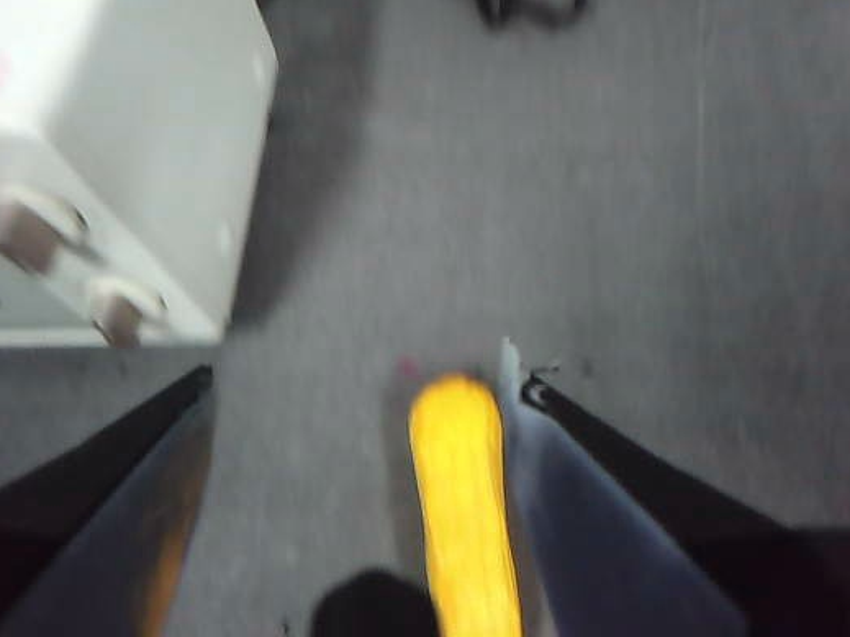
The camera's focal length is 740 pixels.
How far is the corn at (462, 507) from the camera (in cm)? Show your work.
Actual size ≈ 3.6 cm
Endpoints: (421, 511), (506, 503)
Apparent size = √((506 - 421)² + (511 - 503)²) = 85 px
Distance from the camera = focal length · actual size / apparent size = 740 · 3.6 / 85 = 31.3 cm
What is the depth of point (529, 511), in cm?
11.6
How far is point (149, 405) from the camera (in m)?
0.109
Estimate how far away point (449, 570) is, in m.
0.298
